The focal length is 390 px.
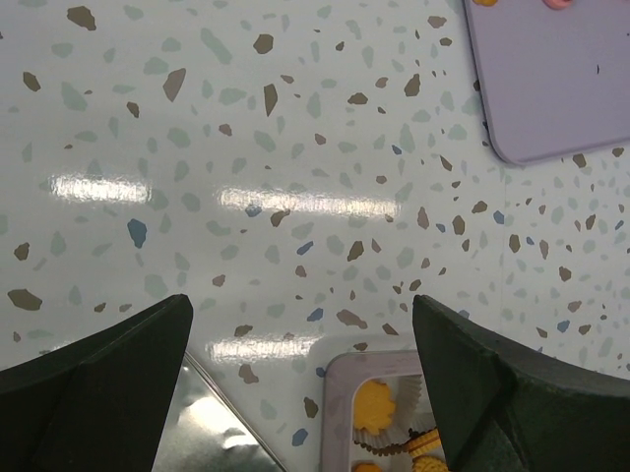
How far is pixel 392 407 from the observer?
320 mm

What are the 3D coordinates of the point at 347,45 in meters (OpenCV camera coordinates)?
(0.023, -0.170, 0.335)

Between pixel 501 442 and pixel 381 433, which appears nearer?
pixel 501 442

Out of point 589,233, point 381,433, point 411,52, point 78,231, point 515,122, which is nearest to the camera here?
point 78,231

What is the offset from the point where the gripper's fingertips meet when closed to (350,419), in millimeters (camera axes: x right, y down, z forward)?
(30, 107, 129)

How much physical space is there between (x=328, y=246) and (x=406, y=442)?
0.176 meters

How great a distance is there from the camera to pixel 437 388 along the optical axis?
11.9cm

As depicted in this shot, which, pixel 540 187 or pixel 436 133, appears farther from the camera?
pixel 540 187

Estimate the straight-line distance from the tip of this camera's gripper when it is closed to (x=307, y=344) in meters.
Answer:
0.187

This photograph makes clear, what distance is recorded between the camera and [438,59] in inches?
14.30

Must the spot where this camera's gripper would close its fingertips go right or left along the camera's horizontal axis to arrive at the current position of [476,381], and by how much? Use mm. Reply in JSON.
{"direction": "right", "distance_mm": 45}

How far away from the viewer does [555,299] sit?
409mm

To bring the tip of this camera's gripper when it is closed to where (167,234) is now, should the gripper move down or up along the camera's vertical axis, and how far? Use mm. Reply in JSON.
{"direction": "up", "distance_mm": 28}

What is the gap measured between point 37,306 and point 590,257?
20.66 inches

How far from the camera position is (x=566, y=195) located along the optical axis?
1.359 ft

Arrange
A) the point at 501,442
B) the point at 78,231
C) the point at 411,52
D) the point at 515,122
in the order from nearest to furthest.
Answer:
1. the point at 501,442
2. the point at 78,231
3. the point at 411,52
4. the point at 515,122

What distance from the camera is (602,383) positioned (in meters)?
0.066

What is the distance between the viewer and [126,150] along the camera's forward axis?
0.280 meters

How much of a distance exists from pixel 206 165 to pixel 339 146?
113 millimetres

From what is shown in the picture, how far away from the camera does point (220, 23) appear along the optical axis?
0.987 ft

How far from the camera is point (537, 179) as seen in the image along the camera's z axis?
401 millimetres

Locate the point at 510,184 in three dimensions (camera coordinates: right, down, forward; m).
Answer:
(0.193, -0.056, 0.390)

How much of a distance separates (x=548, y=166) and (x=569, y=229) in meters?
0.074

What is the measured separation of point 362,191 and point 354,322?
11.5 cm

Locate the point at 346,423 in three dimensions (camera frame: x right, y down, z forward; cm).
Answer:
(1.8, 13.7, 28.4)

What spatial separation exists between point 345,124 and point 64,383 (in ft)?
0.981
